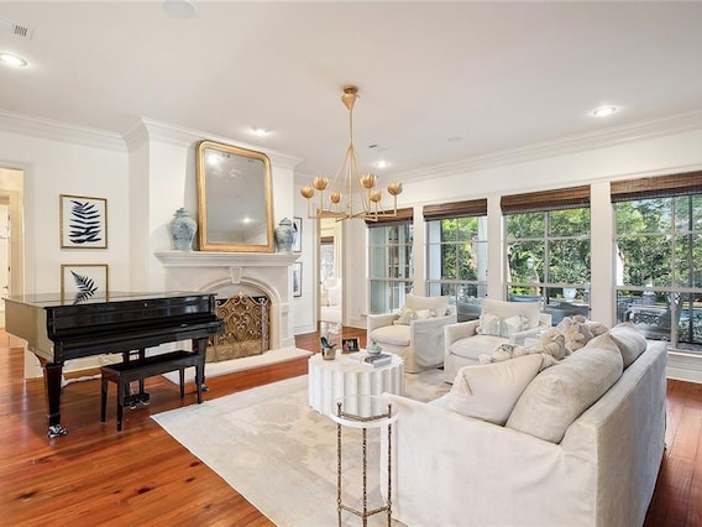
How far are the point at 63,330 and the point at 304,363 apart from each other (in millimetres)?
2775

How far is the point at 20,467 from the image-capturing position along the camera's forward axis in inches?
96.8

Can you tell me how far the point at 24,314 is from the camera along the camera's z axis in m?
3.09

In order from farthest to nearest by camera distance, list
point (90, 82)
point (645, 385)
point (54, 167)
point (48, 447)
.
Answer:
1. point (54, 167)
2. point (90, 82)
3. point (48, 447)
4. point (645, 385)

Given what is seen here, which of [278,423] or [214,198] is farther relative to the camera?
[214,198]

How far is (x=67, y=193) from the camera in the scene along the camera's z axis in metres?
4.44

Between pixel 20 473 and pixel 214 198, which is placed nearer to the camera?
pixel 20 473

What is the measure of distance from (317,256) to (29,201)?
4278 mm

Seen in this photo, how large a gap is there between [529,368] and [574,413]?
10.7 inches

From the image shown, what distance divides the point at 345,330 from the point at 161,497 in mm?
5356

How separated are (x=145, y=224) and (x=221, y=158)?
1.27 meters

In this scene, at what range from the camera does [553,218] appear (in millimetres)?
5364

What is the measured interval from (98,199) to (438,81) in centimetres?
419

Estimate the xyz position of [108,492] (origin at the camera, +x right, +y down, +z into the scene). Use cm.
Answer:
(-144, 135, 220)

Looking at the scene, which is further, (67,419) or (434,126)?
(434,126)

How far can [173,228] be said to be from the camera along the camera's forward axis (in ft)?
14.5

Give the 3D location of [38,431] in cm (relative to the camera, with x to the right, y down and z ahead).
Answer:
(-249, 133, 296)

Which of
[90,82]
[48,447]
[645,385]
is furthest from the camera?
[90,82]

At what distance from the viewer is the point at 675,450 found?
2830 millimetres

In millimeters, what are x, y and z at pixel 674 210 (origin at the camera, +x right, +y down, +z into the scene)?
(3705, -604, 4531)

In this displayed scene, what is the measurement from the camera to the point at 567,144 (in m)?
5.04

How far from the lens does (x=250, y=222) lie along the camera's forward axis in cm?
522

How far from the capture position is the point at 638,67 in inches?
127
